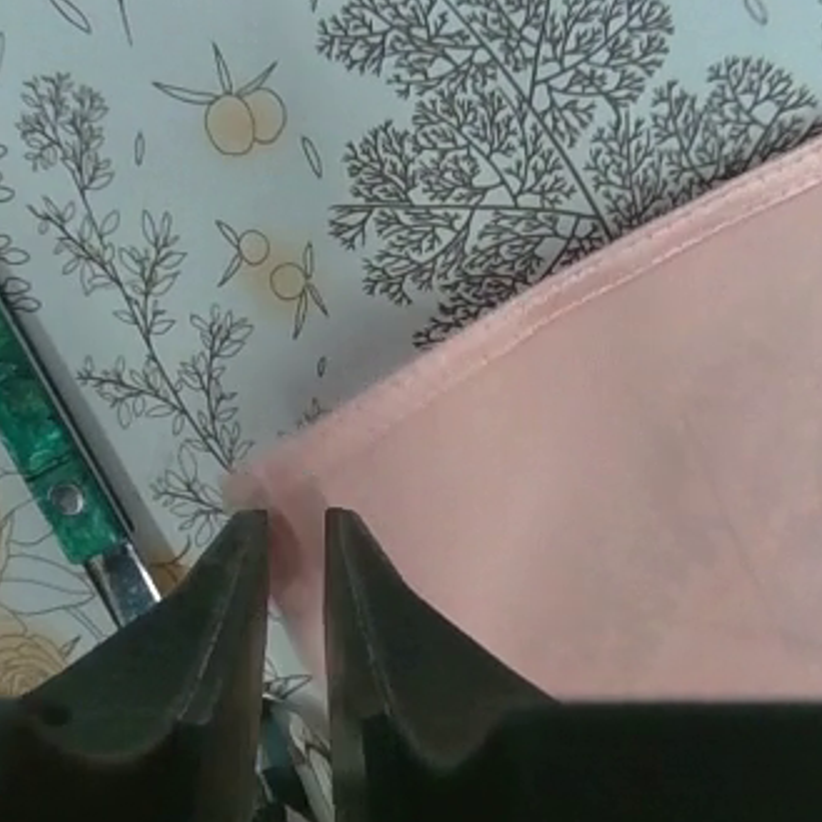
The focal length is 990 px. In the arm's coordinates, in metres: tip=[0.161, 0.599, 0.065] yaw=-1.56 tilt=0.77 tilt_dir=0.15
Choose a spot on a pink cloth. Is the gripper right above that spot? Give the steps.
Pink cloth: at (770, 455)
Going straight down, the gripper lands at: (323, 483)
Gap right in the image ≈ 0.081 m
Gap up in the image ≈ 0.006 m
Image right, in the arm's axes = (cos(yaw), sin(yaw)) = (cos(-1.56), sin(-1.56)) = (0.011, -1.000)
Image up, in the arm's axes = (-sin(yaw), cos(yaw)) = (1.000, 0.011)
Move = gap right · image right + gap up · image up = 0.081 · (0.011, -1.000) + 0.006 · (1.000, 0.011) = (0.007, -0.081) m
Target = tip + move = (0.161, 0.599) + (0.007, -0.081) = (0.168, 0.518) m
Distance to move = √(0.007² + (-0.081)²) = 0.081 m
Lined up (within 0.02 m)? 0.081 ≥ 0.02, so no
